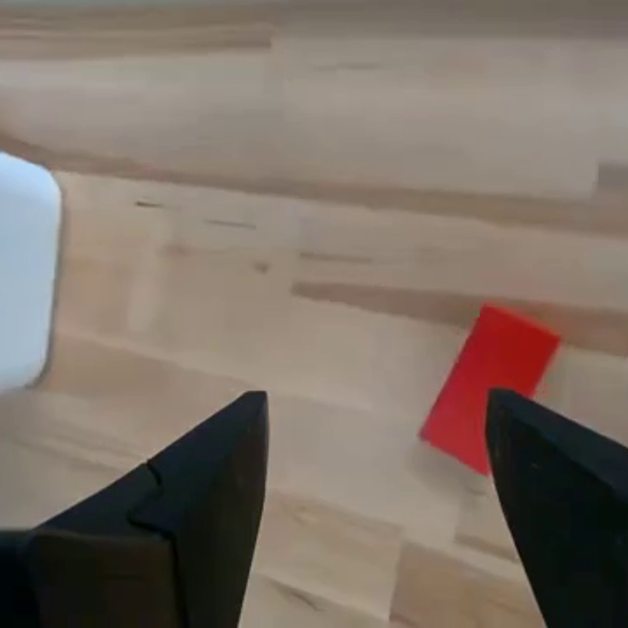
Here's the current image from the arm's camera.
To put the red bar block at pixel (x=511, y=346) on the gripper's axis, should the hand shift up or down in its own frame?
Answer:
Down
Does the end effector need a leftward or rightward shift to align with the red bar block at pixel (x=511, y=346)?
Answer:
Right
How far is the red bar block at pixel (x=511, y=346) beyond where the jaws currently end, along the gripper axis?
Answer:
Approx. 0.103m
